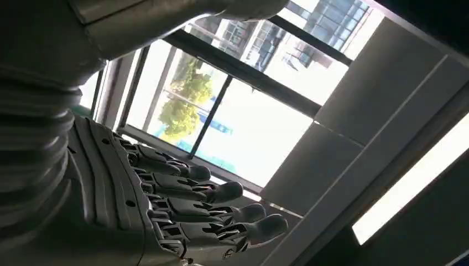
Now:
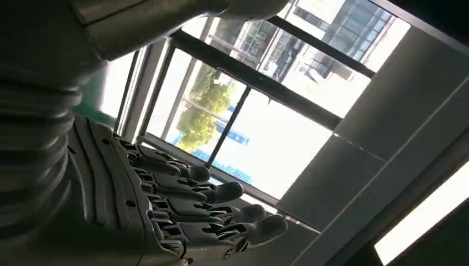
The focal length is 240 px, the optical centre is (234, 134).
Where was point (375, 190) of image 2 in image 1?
[354, 175]
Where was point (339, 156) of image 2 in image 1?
[320, 143]
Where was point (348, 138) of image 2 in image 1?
[327, 125]
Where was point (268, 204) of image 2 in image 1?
[252, 192]
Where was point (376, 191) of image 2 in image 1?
[355, 176]
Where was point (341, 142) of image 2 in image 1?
[321, 130]
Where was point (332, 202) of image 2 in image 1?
[314, 188]
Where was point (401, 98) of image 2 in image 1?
[377, 86]
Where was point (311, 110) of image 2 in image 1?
[292, 98]
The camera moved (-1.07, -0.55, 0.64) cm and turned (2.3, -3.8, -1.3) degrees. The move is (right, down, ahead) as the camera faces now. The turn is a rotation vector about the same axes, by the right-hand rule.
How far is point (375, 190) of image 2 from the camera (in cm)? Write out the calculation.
In image 1: (354, 175)
Lens distortion: small
Corrected for the turn = (354, 175) rotated by (-2.3, 3.8, 1.3) degrees = (375, 190)
Shift in x = 375 - 375 = 0 px, too small to triangulate
Depth ≈ 285.0 cm
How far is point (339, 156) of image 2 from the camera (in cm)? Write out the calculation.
In image 1: (320, 143)
Lens distortion: small
Corrected for the turn = (320, 143) rotated by (-2.3, 3.8, 1.3) degrees = (338, 155)
Shift in x = 338 - 339 = -1 px, too small to triangulate
Depth ≈ 281.3 cm
